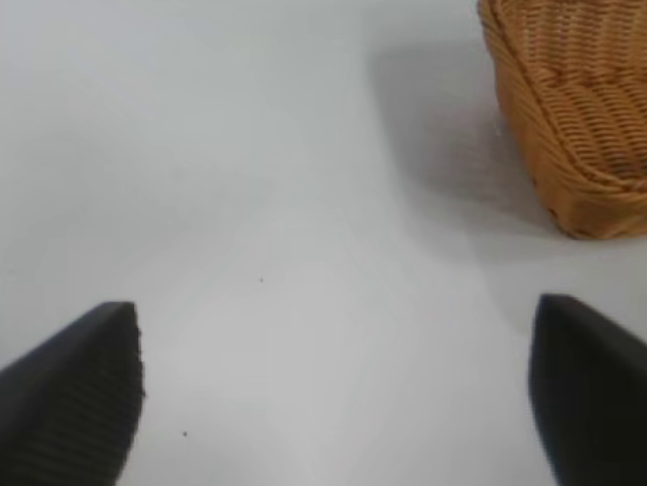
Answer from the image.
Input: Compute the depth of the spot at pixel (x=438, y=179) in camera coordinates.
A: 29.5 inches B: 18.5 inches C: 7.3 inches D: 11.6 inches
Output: B
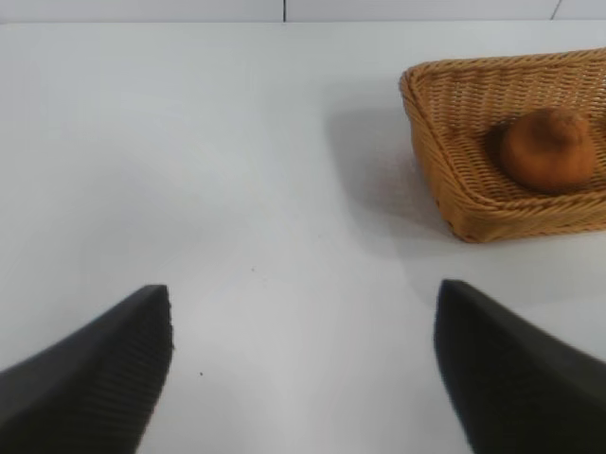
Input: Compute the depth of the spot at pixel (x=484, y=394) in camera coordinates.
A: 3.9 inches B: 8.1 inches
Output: A
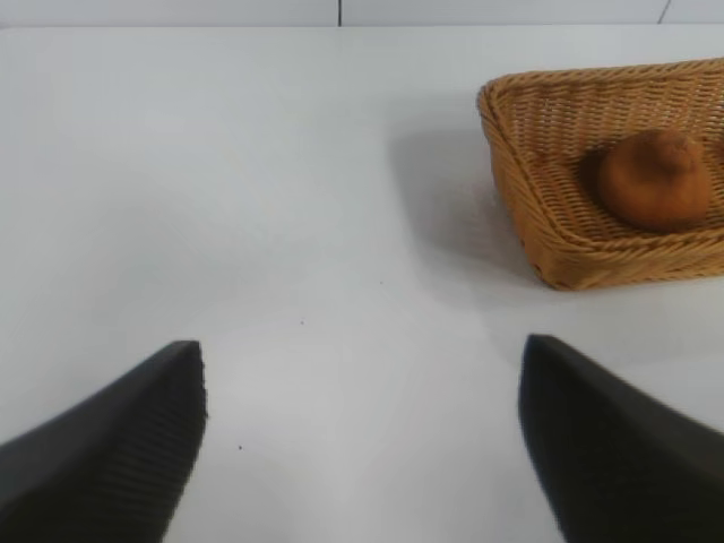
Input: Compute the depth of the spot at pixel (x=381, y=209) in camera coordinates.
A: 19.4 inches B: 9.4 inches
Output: A
